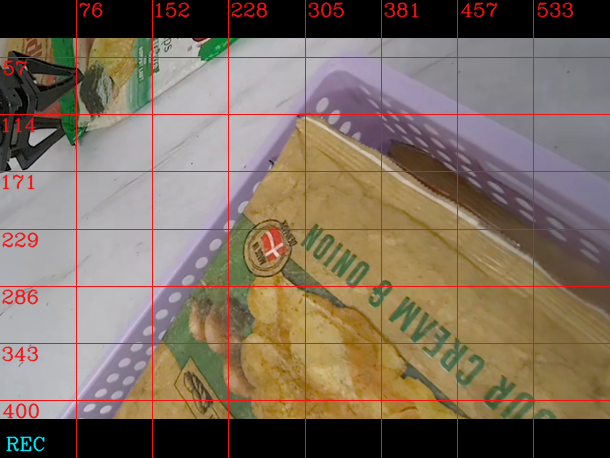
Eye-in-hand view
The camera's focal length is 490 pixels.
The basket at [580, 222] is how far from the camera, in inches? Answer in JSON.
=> {"value_in": 9.4}
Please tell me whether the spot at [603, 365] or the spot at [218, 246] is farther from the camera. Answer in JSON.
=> {"value": "spot at [218, 246]"}
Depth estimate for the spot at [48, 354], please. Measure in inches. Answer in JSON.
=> {"value_in": 18.3}
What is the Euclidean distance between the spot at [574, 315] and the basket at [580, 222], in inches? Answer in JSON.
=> {"value_in": 1.6}
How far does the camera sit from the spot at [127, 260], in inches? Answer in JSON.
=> {"value_in": 17.6}
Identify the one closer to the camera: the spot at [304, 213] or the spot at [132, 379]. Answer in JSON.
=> {"value": "spot at [304, 213]"}
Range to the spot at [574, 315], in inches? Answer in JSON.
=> {"value_in": 8.7}
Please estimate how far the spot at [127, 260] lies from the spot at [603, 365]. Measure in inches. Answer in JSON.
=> {"value_in": 14.1}
